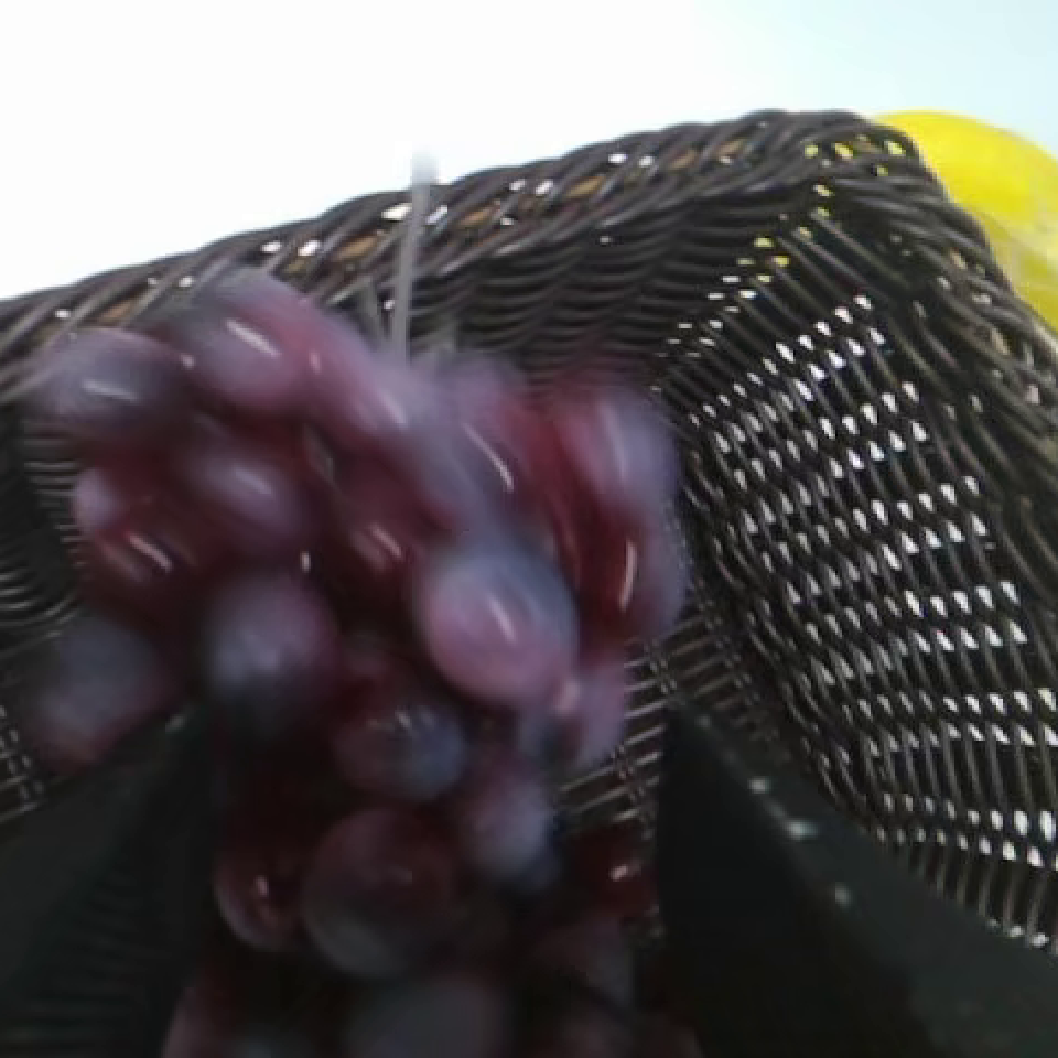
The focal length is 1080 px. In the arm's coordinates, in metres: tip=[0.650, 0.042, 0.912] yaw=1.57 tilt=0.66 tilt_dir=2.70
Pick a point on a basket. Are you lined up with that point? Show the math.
Basket: at (884, 677)
Where the gripper would land, going straight down: (237, 756)
Offset right in the picture ≈ 0.141 m
Offset up in the picture ≈ 0.020 m
Picture right, in the arm's axes = (cos(yaw), sin(yaw)) = (cos(1.57), sin(1.57)) = (0.001, 1.000)
Picture up, in the arm's axes = (-sin(yaw), cos(yaw)) = (-1.000, 0.001)
Move = offset right × picture right + offset up × picture up = 0.141 × (0.001, 1.000) + 0.020 × (-1.000, 0.001) = (-0.020, 0.141) m
Target = tip + move = (0.650, 0.042) + (-0.020, 0.141) = (0.630, 0.183) m
Distance to move = √((-0.020)² + 0.141²) = 0.142 m
Lined up (within 0.02 m)? 0.142 ≥ 0.02, so no
